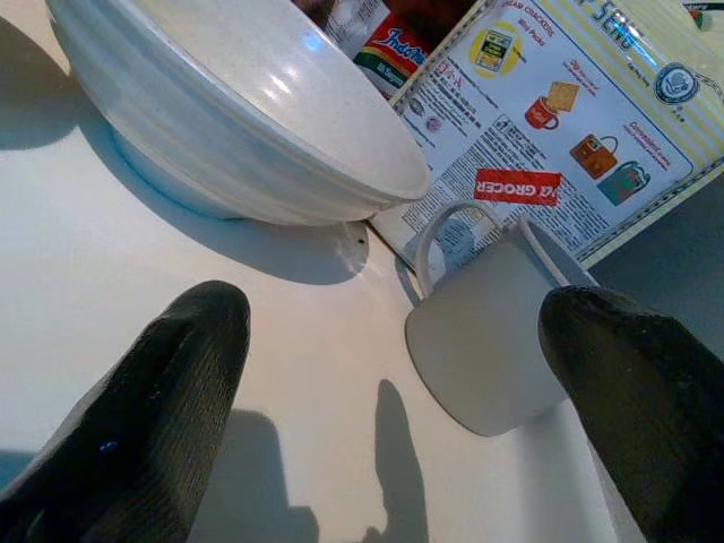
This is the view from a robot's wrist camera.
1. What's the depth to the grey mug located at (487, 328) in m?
Estimated at 0.198 m.
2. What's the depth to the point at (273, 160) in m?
Estimated at 0.123 m.
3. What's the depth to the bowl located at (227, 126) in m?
Estimated at 0.116 m.
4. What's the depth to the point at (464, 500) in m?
Estimated at 0.177 m.
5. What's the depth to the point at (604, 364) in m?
Estimated at 0.079 m.
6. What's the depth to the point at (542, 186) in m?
Estimated at 0.243 m.
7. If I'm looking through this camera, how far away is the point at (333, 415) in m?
It's about 0.157 m away.
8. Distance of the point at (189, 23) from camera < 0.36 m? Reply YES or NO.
YES
